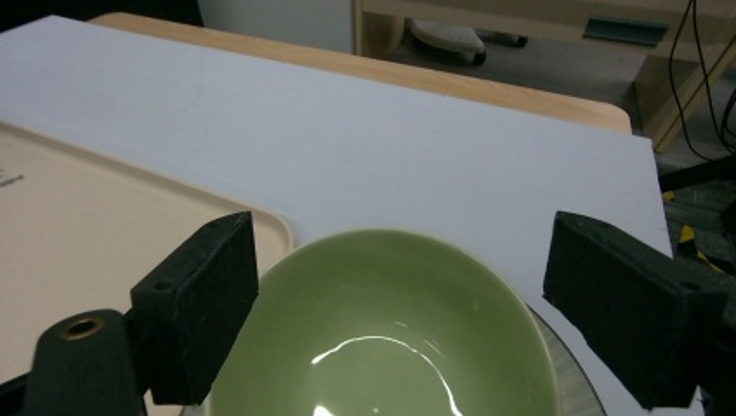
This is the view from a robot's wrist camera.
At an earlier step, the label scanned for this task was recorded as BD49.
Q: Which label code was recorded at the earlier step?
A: The recorded label code was BD49.
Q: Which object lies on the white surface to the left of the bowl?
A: A beige tray.
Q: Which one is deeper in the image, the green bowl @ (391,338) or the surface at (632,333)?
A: green bowl @ (391,338)
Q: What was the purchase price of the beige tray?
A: The photo cannot show that.
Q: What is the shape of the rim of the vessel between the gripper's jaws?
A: Round.
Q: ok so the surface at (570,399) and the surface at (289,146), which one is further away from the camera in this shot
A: surface at (289,146)
